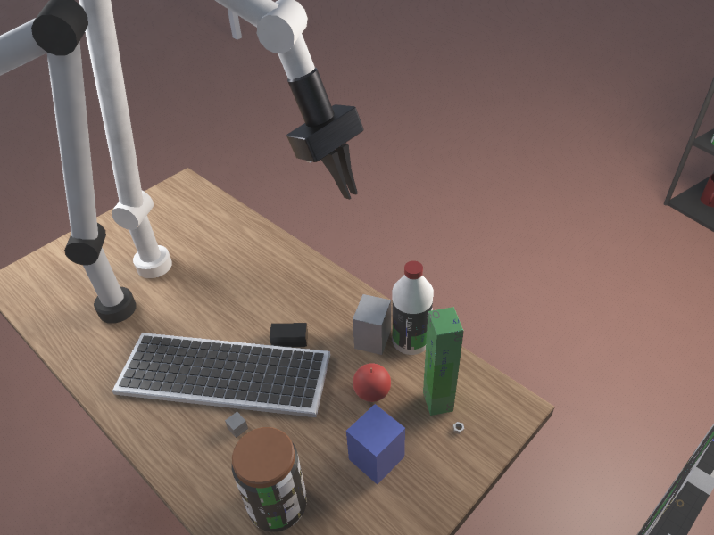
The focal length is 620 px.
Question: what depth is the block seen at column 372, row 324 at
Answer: 41.5 inches

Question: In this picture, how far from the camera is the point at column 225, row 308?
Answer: 47.4 inches

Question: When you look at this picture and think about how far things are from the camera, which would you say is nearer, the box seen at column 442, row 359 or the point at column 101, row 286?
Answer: the box seen at column 442, row 359

